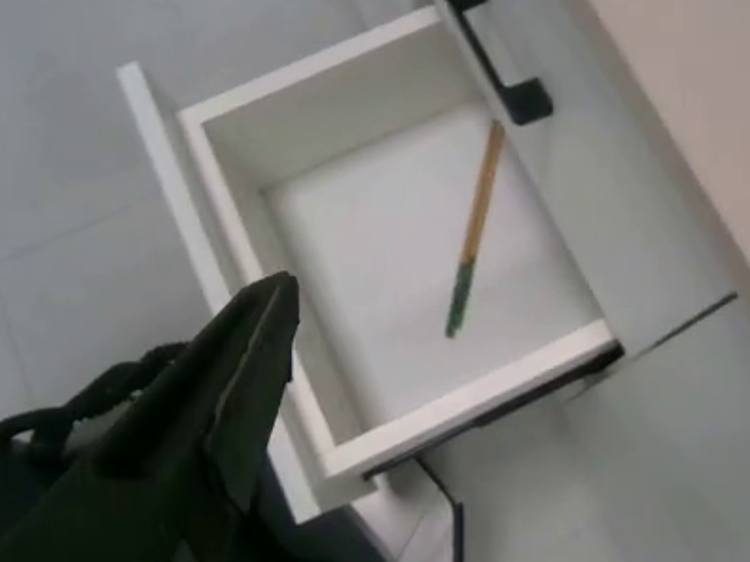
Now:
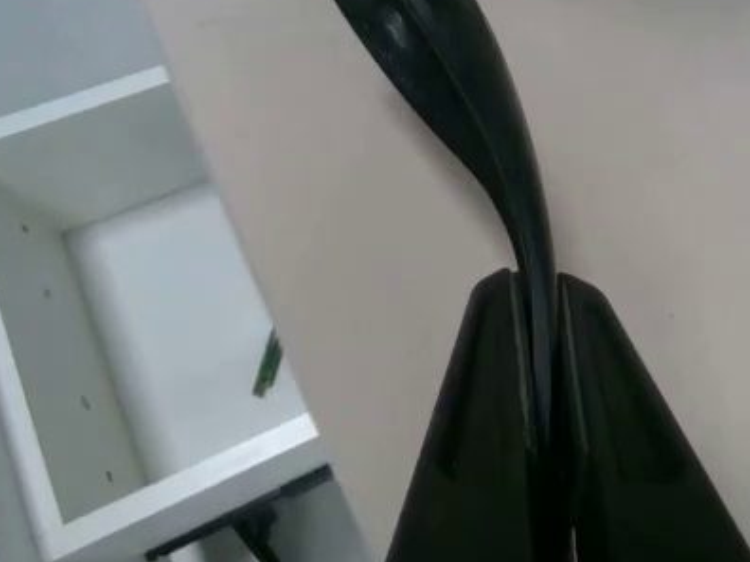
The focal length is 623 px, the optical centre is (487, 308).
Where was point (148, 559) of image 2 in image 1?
[364, 479]
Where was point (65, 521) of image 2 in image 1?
[336, 444]
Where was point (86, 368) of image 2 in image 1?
[305, 312]
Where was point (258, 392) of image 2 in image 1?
[450, 335]
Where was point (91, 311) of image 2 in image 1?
[296, 260]
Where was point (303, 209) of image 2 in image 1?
[743, 190]
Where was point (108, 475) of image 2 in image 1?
[339, 406]
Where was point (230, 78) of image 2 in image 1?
[667, 79]
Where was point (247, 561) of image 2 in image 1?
[422, 483]
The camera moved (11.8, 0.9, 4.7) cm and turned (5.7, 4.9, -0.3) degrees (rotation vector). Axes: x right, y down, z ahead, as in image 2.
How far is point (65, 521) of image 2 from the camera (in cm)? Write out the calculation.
In image 1: (336, 444)
Lens distortion: small
Corrected for the turn = (336, 444) rotated by (-5.7, -4.9, 0.3) degrees = (272, 514)
Parallax in x = 272 − 65 = 207 px
Pixels from centre = 272 − 487 = -215 px
Depth = (focal length × move right − pixels from centre × move ahead) / parallax = (623 × 11.8 − (-215) × 4.7) / 207 = (7351.4 − (-1010.5)) / 207 = 8361.9 / 207 = 40.4 cm
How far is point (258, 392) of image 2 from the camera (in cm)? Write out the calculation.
In image 1: (450, 335)
Lens distortion: small
Corrected for the turn = (450, 335) rotated by (-5.7, -4.9, 0.3) degrees = (395, 398)
Parallax in x = 395 − 258 = 137 px
Pixels from centre = 395 − 487 = -92 px
Depth = (focal length × move right − pixels from centre × move ahead) / parallax = (623 × 11.8 − (-92) × 4.7) / 137 = (7351.4 − (-432.4)) / 137 = 7783.8 / 137 = 56.8 cm
